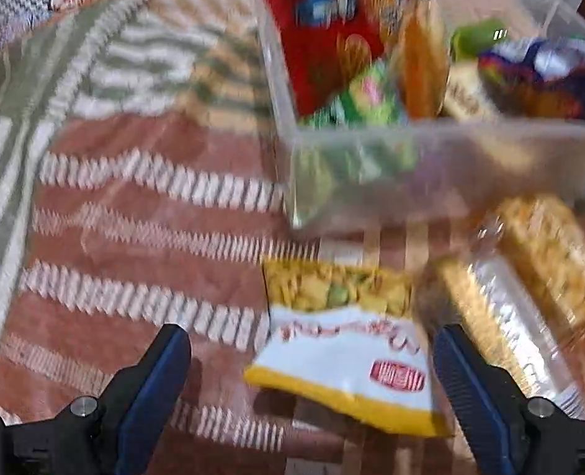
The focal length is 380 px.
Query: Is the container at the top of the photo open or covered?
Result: Open
Query: How far is the spot seen at x=574, y=76 away from the spot seen at x=138, y=224? I need it in meters. Format: JSON
Result: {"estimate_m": 0.218}
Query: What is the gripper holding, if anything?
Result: Nothing
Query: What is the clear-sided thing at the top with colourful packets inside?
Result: A plastic bin
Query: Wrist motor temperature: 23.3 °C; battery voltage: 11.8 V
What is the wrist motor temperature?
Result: The wrist motor temperature is 23.3 °C.
Query: How much distance separates the camera from the red bag seen at x=332, y=7? I need it in meters. Format: JSON
Result: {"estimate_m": 0.151}
